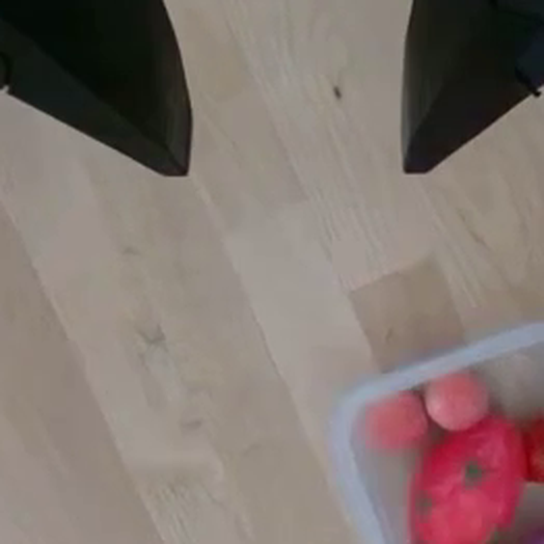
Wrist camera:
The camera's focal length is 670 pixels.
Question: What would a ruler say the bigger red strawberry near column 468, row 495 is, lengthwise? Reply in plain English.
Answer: Approximately 6.6 centimeters.

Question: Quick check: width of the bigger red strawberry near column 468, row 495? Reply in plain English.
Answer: 4.5 centimeters wide.

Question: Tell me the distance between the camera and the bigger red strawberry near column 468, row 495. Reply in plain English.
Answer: 29.4 centimeters from the camera.

